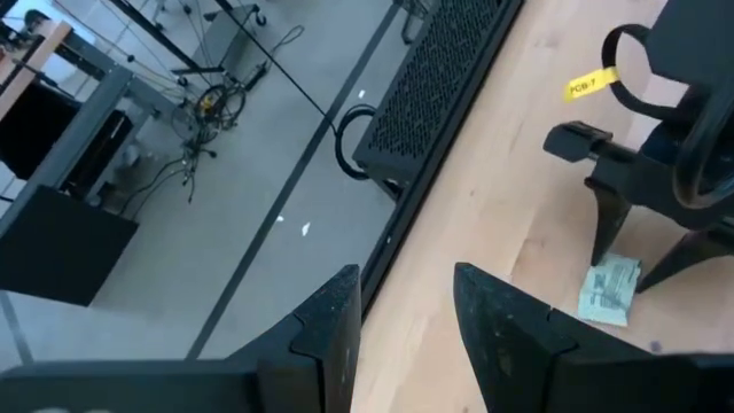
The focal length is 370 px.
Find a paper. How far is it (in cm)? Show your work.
Position in the image: (608, 290)
Edges: (600, 321), (616, 255)
Size in the image = sqrt((616 - 600)^2 + (321 - 255)^2) = 68 px
Actual size ≈ 5.7 cm
Distance = focal length * actual size / size in the image = 370 * 5.7 / 68 = 31.0 cm
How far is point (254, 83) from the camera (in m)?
2.358
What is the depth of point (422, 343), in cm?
34.7
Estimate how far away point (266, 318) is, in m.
1.520
